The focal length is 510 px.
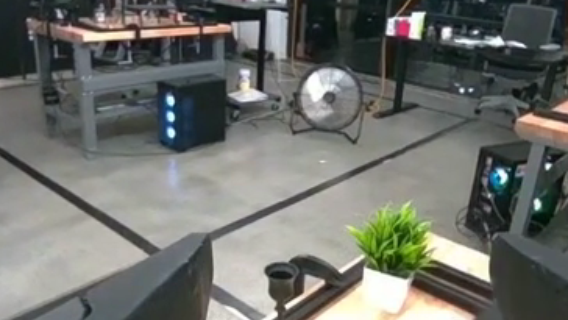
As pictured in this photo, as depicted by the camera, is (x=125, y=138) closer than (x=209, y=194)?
No

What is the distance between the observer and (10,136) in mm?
3842

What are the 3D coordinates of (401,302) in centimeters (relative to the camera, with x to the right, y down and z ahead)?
(18.3, 22.0, 77.1)

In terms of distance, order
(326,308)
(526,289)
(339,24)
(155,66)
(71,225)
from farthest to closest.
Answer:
1. (339,24)
2. (155,66)
3. (71,225)
4. (326,308)
5. (526,289)

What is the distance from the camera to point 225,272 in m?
2.384

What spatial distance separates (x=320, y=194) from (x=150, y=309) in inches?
125.43

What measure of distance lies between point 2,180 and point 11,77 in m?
1.939

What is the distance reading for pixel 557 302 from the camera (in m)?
0.080

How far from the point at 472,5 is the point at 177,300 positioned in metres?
5.042

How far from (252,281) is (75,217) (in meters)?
1.081

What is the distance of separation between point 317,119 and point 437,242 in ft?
10.847

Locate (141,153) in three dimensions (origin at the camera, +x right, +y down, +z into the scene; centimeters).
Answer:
(-102.3, -4.3, 369.7)

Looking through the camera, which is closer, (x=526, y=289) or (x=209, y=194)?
(x=526, y=289)

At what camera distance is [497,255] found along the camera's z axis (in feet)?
0.341

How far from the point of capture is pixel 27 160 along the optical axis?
3.432 meters

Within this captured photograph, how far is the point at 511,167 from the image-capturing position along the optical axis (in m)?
2.643

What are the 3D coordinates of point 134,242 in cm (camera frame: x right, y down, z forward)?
(-74.3, 41.5, 255.9)

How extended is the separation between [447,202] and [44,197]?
96.48 inches

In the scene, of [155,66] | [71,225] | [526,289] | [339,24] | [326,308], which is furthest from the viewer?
[339,24]

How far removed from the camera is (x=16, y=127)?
4.039m

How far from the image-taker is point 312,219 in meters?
2.935

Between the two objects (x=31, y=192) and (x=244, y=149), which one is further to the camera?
(x=244, y=149)

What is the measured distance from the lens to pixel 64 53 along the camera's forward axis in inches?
166.15
